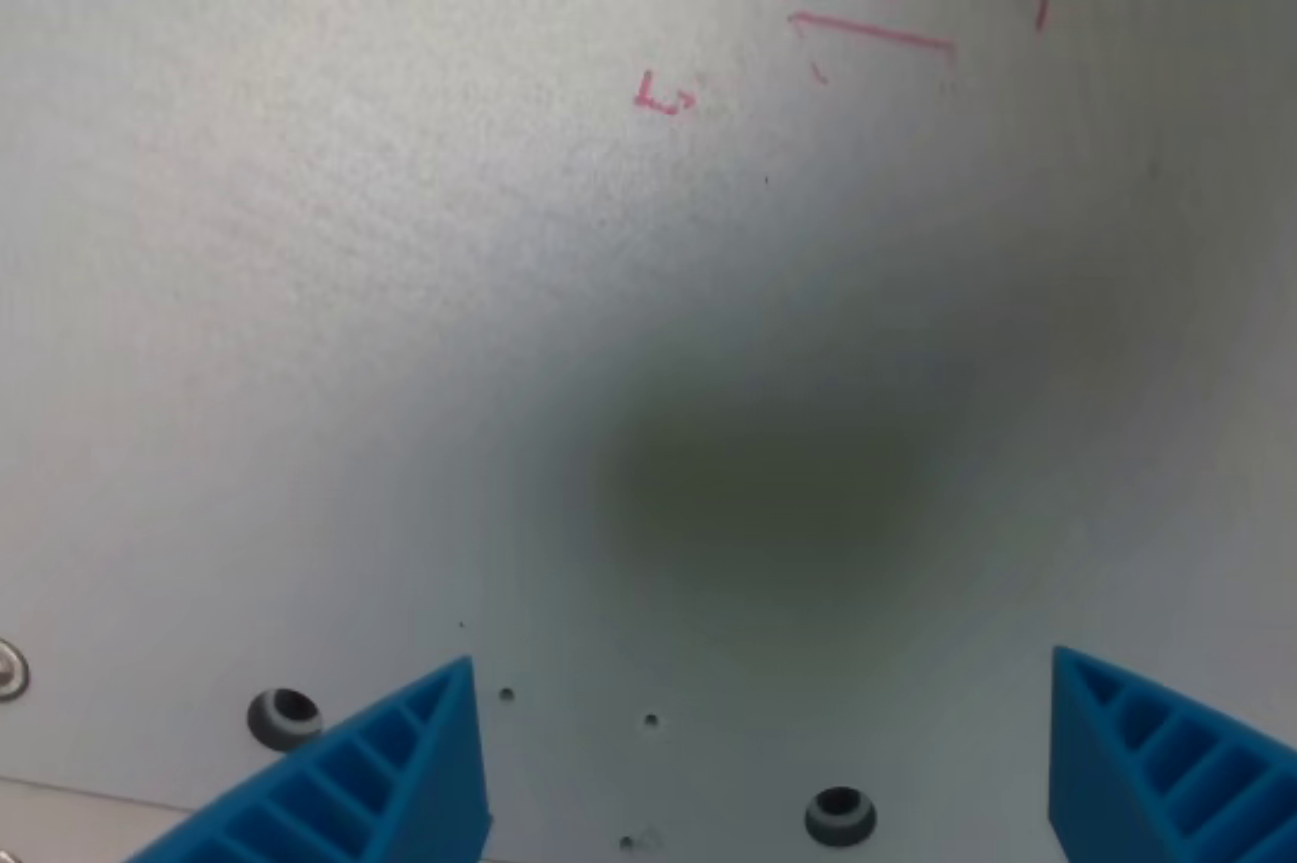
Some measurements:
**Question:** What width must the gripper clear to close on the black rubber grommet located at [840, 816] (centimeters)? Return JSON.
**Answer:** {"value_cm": 1.8}

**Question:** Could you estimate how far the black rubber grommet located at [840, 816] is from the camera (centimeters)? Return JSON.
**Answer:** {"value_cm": 36.7}

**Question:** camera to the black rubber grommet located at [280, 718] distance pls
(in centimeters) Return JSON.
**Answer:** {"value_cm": 36.1}

